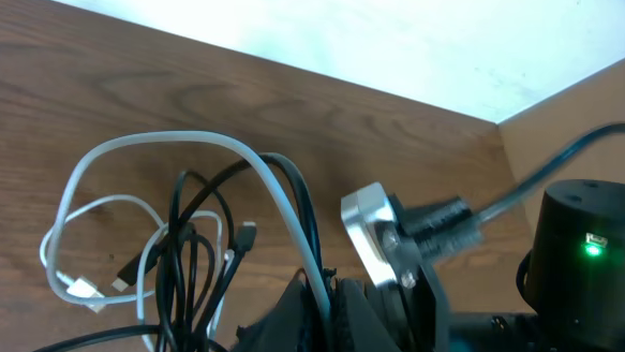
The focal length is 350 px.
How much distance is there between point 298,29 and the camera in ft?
1.687

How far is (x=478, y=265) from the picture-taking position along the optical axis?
2.177ft

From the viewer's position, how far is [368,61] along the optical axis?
0.602 metres

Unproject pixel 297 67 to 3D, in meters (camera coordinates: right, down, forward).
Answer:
(-0.025, -0.186, 0.594)

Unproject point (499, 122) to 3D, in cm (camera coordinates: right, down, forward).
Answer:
(48.6, -13.8, 88.9)

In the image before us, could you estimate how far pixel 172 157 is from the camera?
428 mm

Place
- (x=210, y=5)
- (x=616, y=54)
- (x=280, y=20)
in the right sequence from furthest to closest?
(x=616, y=54)
(x=280, y=20)
(x=210, y=5)

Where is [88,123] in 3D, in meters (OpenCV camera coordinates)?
(-0.250, -0.058, 0.392)

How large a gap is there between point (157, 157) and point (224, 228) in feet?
0.382

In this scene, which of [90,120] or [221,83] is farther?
[221,83]

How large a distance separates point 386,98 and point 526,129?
40.2cm

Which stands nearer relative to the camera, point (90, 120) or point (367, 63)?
point (90, 120)

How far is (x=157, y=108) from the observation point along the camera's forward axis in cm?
43.9

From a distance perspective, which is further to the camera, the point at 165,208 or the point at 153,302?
the point at 165,208

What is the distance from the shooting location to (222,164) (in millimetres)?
460

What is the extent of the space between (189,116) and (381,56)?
33.4 centimetres

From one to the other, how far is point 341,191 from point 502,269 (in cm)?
40.9

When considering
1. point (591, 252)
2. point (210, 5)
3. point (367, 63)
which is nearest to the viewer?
point (591, 252)

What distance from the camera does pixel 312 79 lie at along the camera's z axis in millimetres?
603

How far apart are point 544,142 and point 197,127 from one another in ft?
2.521

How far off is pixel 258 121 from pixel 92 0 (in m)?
0.249

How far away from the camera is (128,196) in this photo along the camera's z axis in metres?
0.386

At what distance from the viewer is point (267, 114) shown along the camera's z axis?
52.5 centimetres
